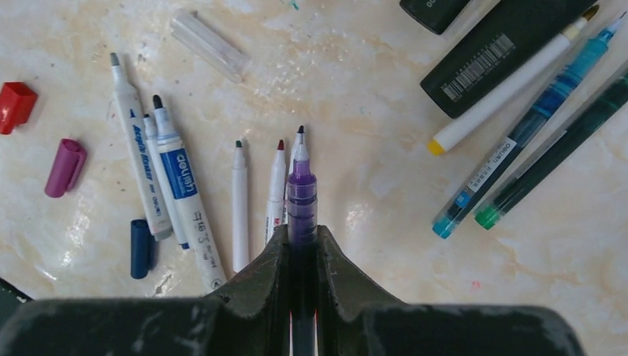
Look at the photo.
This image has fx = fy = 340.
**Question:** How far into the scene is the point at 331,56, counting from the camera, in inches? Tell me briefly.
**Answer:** About 6.8 inches.

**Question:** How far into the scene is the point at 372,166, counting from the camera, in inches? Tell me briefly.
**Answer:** About 7.3 inches.

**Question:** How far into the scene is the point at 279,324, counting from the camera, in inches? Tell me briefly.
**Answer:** About 3.2 inches.

